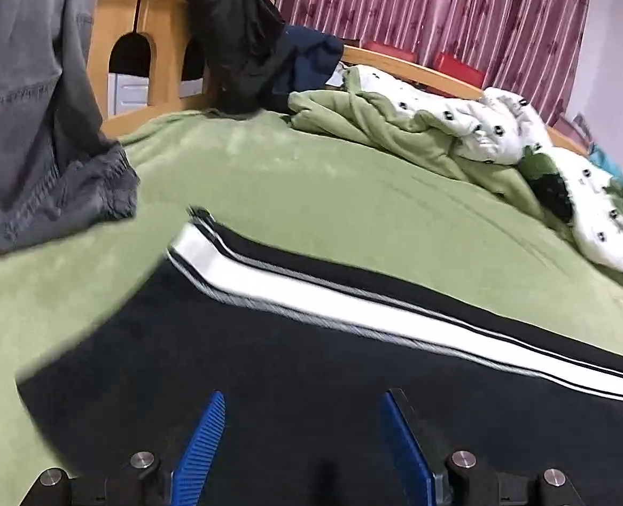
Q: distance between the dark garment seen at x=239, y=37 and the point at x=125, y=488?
0.81 m
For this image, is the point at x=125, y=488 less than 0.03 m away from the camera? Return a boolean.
False
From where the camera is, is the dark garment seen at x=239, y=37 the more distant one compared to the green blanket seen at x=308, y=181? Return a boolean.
True
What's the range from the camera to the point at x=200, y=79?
0.79 m
